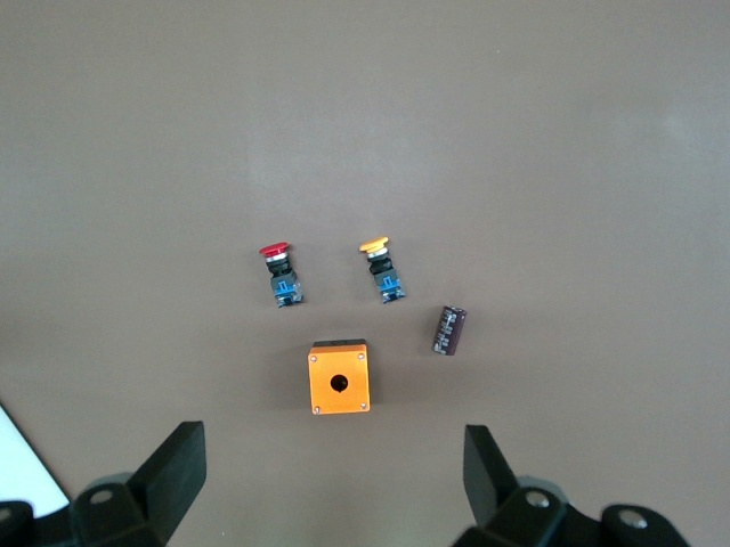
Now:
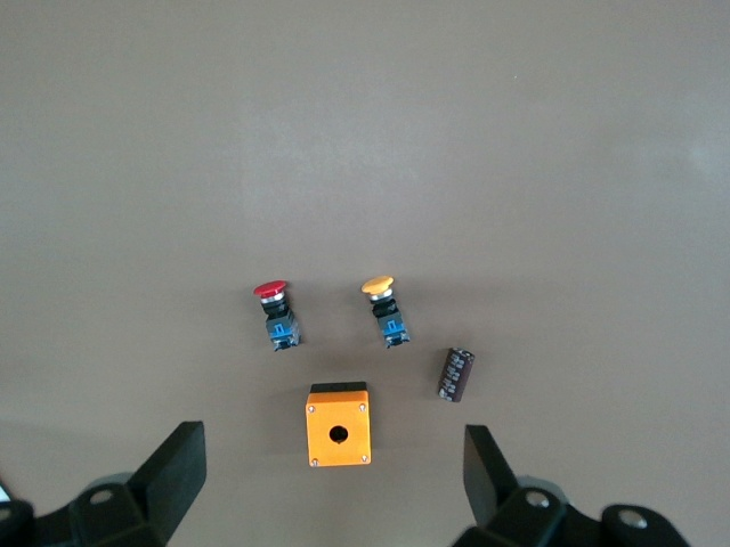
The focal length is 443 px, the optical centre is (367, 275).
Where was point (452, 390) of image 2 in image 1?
[445, 343]
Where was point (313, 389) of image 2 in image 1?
[315, 343]
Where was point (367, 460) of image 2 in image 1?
[366, 408]
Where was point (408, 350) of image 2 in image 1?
[404, 305]
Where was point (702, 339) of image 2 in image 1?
[681, 294]
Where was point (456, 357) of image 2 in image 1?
[449, 312]
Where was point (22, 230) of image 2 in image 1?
[48, 200]
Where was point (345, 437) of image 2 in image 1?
[345, 385]
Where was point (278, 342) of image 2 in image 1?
[282, 299]
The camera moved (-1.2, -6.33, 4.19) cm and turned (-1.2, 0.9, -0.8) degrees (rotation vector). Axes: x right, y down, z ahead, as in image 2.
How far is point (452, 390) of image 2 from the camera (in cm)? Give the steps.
Match in image 1: (445, 343)
Lens distortion: small
Without the rotation = (445, 343) rotated by (1.2, -0.9, 0.8) degrees = (437, 334)
Shift in y = 334 - 390 = -56 px
Pixels from centre = 334 - 275 = 59 px
Depth = (focal length * move down - pixels from centre * move ahead) / shift = (443 * (-6.33) - 59 * 4.19) / (-56) = (-2804.19 - 247.21) / (-56) = -3051.4 / (-56) = 54.5 cm
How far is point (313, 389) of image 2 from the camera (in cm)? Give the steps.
Match in image 1: (315, 343)
Lens distortion: small
Without the rotation = (315, 343) rotated by (1.2, -0.9, 0.8) degrees = (307, 333)
Shift in y = 333 - 389 = -56 px
Pixels from centre = 333 - 275 = 58 px
Depth = (focal length * move down - pixels from centre * move ahead) / shift = (443 * (-6.33) - 58 * 4.19) / (-56) = (-2804.19 - 243.02) / (-56) = -3047.21 / (-56) = 54.4 cm
